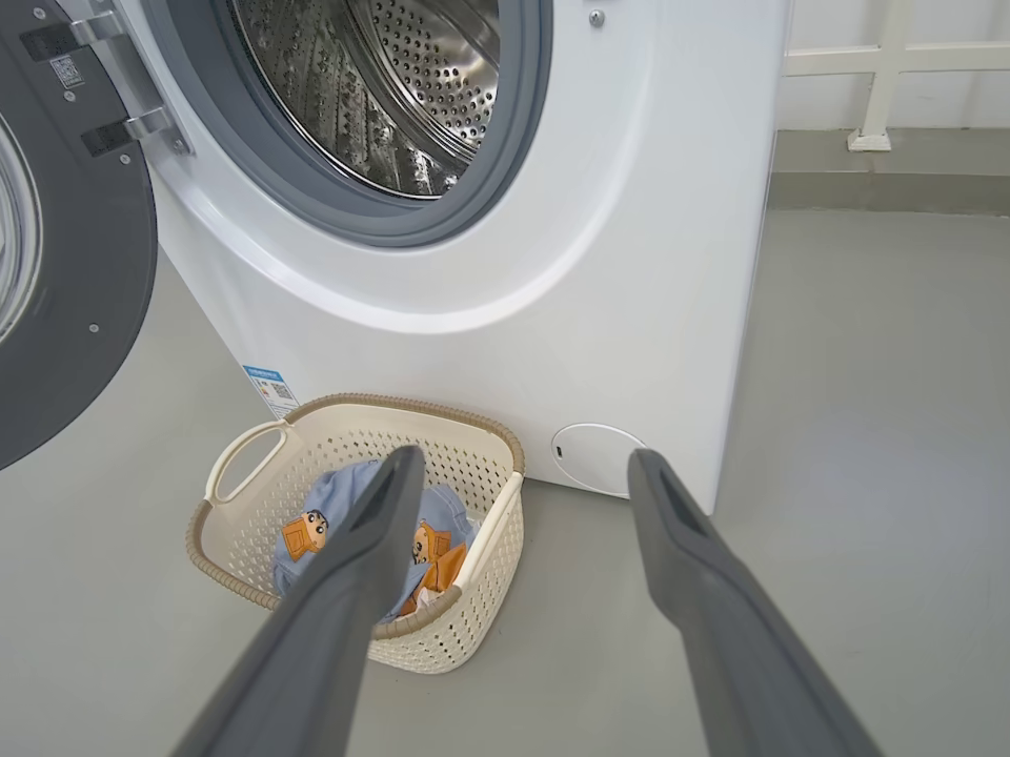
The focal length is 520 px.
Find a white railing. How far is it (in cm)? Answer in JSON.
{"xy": [886, 59], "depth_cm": 80.9}
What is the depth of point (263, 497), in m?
0.527
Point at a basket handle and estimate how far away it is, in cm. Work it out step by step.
Pixel: (269, 427)
Edges: (205, 498), (284, 419)
Size in pixels = sqrt((284 - 205)^2 + (498 - 419)^2) = 112 px
True size ≈ 10.5 cm
Depth = focal length * true size / size in pixels = 520 * 10.5 / 112 = 48.8 cm
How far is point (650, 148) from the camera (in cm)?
29.5
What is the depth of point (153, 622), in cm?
54.8
